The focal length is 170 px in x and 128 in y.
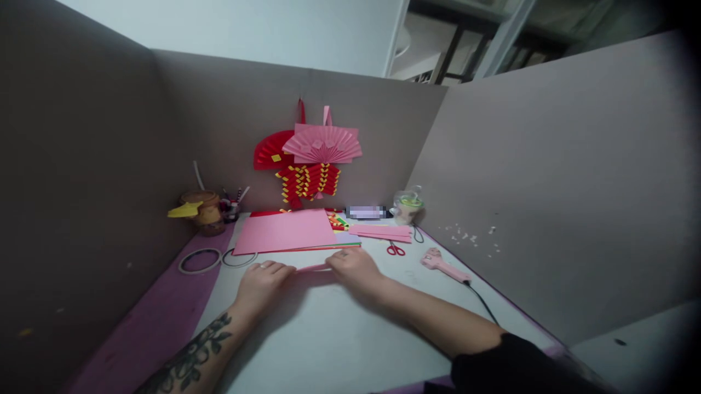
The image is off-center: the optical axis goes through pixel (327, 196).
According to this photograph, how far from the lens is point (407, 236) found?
1.982ft

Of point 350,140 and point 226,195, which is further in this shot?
point 226,195

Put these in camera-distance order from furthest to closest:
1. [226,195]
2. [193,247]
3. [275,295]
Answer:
[226,195]
[193,247]
[275,295]

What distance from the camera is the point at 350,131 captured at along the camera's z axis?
0.550 meters

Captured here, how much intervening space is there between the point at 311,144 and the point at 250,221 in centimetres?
40.7

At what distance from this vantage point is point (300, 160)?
547mm

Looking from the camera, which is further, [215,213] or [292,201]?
[292,201]

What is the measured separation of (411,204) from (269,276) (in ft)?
1.786

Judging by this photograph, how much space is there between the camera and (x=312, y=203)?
0.749 metres

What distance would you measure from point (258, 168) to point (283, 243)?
31.2cm

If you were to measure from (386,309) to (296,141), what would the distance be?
21.47 inches

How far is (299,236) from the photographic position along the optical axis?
0.545m

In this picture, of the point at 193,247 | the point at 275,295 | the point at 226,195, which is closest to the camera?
the point at 275,295

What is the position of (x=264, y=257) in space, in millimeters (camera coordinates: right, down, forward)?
(-174, 222, 474)

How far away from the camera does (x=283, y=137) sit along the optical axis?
0.499m

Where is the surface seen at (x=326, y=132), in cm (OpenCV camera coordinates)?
(-0.4, -26.3, 52.2)

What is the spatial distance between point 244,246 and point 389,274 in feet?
1.338

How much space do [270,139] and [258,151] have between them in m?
0.058

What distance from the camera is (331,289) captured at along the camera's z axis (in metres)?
0.384

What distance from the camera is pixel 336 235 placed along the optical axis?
572 mm

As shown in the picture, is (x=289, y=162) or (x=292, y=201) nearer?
(x=289, y=162)

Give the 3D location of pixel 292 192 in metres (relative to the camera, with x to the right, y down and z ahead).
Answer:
(-0.128, -0.022, 0.618)

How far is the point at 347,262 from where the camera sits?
314 millimetres
